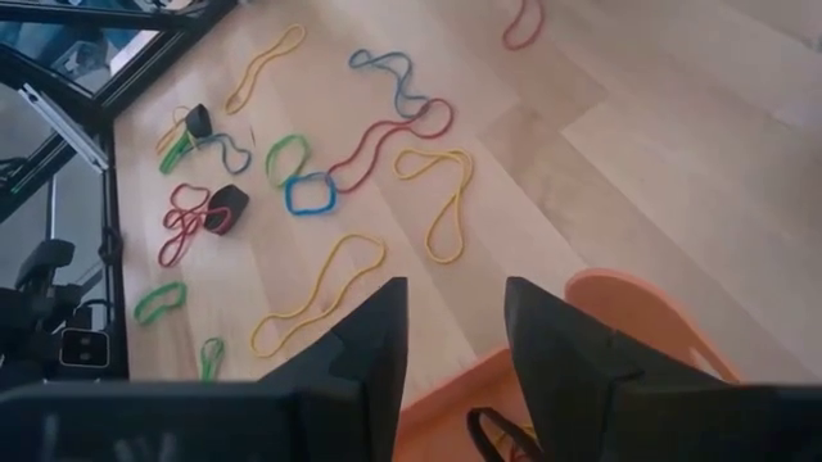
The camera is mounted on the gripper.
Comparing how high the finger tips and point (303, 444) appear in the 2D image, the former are higher.
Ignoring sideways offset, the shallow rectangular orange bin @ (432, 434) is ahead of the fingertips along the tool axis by 11 centimetres.
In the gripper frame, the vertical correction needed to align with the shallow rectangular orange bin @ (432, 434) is 16 centimetres down.
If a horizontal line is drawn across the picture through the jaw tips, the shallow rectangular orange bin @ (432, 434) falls below it.
